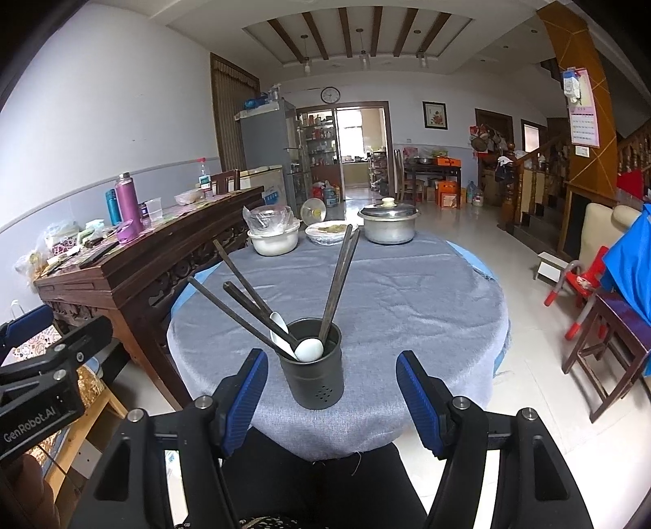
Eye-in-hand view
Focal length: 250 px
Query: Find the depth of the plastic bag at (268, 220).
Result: The plastic bag at (268, 220) sits about 76 cm away.
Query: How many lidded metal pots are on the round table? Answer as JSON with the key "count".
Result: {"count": 1}
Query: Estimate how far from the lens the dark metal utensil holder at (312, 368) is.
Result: I'd say 26 cm.
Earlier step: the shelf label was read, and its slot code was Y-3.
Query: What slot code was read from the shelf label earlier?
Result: The slot code read from the shelf label was Y-3.
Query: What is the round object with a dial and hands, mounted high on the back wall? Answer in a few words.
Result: A wall clock
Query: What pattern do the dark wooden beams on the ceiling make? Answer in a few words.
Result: Spaced-out stripes
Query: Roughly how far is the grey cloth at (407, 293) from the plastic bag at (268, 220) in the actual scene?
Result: Looks like 48 cm.
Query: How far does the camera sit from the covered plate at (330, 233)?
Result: The camera is 89 cm from the covered plate at (330, 233).
